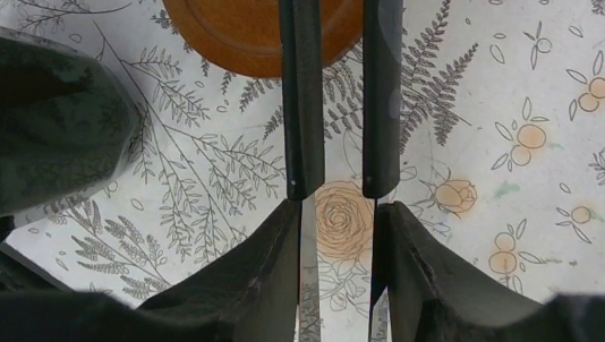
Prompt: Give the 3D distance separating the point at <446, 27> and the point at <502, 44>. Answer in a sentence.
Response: As the crow flies, the point at <446, 27> to the point at <502, 44> is 0.03m.

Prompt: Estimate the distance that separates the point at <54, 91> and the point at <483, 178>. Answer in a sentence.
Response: Between the point at <54, 91> and the point at <483, 178>, the distance is 0.18m.

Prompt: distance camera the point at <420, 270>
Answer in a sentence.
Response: The z-distance from the camera to the point at <420, 270> is 0.09m.

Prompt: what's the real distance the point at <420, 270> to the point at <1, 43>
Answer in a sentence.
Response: Measured in 3D, the distance from the point at <420, 270> to the point at <1, 43> is 0.16m.

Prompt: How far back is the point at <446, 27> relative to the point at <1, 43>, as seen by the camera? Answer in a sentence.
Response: In this image, the point at <446, 27> is behind the point at <1, 43> by roughly 0.04m.

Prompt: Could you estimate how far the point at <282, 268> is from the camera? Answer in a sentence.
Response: The distance from the camera to the point at <282, 268> comes out to 0.10m.

